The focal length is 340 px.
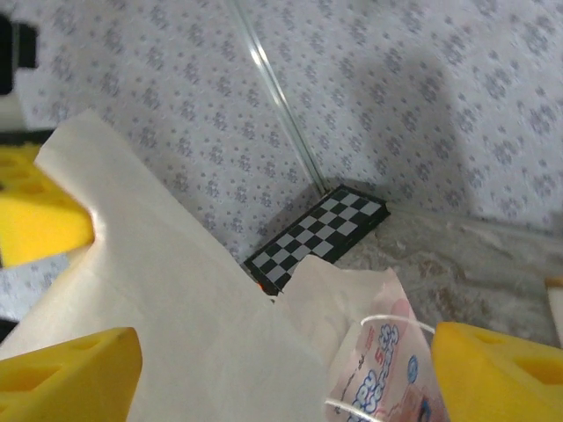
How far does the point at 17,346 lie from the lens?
0.14 meters

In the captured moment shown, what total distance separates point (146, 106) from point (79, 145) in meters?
0.67

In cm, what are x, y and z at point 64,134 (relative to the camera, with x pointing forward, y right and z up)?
(16.6, -10.6, 3.7)

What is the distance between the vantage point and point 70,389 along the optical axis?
0.07 meters

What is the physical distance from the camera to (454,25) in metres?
0.53

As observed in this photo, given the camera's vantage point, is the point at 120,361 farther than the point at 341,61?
No

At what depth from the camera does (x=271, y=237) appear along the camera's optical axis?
1050mm

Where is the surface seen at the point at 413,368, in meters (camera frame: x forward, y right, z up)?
(0.378, 0.146, -0.175)

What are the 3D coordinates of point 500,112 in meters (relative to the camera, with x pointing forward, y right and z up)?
(0.564, 0.362, 0.165)

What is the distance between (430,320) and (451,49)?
460 mm

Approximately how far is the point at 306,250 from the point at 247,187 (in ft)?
0.84

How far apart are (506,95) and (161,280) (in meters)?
0.60

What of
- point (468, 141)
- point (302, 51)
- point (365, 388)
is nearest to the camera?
point (365, 388)

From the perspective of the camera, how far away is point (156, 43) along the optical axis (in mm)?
751

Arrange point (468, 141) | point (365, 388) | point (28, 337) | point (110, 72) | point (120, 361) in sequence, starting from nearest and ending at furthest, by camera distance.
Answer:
1. point (120, 361)
2. point (28, 337)
3. point (365, 388)
4. point (468, 141)
5. point (110, 72)

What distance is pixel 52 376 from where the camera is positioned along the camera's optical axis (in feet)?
0.22

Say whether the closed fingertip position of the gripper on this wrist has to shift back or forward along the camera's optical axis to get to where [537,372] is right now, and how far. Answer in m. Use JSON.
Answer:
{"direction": "back", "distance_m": 0.021}

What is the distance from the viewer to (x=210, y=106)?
0.85m

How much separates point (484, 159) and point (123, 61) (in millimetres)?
754

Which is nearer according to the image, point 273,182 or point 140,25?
point 140,25

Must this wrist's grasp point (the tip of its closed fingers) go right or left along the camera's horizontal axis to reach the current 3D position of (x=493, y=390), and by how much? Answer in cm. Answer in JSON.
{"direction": "right", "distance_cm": 4.1}

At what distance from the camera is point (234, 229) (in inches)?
38.00

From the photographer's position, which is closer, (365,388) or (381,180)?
(365,388)

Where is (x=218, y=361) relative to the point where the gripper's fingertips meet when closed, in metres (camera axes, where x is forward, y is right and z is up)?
(0.080, -0.034, -0.041)

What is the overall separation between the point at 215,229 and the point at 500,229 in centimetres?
66.4

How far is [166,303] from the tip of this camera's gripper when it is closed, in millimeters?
85

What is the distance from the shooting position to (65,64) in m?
0.66
